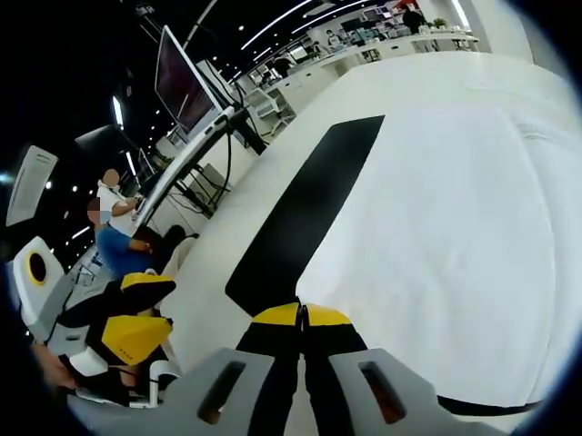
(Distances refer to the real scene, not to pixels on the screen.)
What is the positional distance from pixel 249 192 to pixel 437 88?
0.413m

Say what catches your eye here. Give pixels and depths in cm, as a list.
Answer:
- page (436,228): 11.0 cm

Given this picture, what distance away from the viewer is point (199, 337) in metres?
0.175

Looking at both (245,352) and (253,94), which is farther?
(253,94)

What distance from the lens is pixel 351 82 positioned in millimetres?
492

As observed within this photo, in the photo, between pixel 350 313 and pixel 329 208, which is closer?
pixel 350 313

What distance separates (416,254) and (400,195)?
0.191ft

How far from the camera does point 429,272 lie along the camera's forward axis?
9.6cm

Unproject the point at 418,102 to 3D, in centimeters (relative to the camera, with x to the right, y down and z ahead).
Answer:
(19.7, -19.7, 22.3)

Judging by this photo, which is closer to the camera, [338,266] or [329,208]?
[338,266]

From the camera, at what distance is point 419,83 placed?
0.266 m

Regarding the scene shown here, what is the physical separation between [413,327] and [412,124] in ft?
0.762

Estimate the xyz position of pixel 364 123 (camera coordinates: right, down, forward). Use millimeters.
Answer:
(104, -157, 264)

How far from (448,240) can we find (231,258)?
0.762 feet

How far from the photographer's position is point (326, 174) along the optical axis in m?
0.229

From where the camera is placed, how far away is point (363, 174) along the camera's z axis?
190 millimetres

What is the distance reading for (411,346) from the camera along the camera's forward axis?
0.076 metres

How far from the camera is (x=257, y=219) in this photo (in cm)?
25.3
